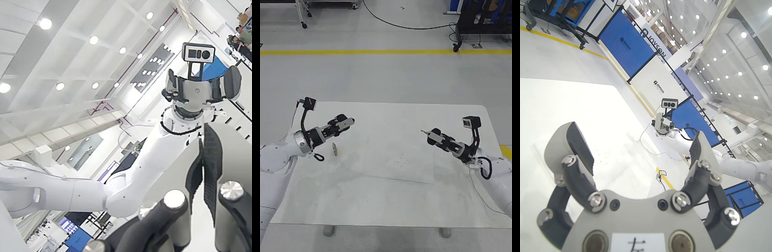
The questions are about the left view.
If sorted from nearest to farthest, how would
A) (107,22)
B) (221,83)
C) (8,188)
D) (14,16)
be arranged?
(221,83)
(8,188)
(14,16)
(107,22)

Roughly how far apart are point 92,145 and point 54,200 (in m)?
5.756

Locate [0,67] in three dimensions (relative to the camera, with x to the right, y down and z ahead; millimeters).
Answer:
(-1793, -872, 3886)

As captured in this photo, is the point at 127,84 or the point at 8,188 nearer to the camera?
the point at 8,188

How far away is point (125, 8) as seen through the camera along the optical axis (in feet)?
15.859

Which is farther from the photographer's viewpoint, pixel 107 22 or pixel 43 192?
pixel 107 22

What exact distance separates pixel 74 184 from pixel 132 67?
234.58 inches

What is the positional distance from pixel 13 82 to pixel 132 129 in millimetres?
2724

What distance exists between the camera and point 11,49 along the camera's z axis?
376.6cm

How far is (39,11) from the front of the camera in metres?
3.581

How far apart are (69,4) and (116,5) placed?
3.768 ft

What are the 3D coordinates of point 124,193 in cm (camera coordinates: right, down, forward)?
(-0.3, 17.0, 60.2)

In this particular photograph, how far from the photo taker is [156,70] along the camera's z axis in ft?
20.202

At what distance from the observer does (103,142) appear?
243.51 inches

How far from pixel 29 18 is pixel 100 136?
10.810ft

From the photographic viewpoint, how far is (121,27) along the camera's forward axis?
5.224 meters

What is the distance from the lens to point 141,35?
5.804 m

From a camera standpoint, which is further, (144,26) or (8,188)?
(144,26)

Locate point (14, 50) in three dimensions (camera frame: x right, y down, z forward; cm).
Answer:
(-157.9, -110.4, 381.1)

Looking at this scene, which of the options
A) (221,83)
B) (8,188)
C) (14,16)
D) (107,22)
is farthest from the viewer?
(107,22)

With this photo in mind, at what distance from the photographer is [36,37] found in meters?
3.995

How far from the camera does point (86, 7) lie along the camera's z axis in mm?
4248

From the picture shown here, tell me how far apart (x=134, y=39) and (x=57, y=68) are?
200.4cm
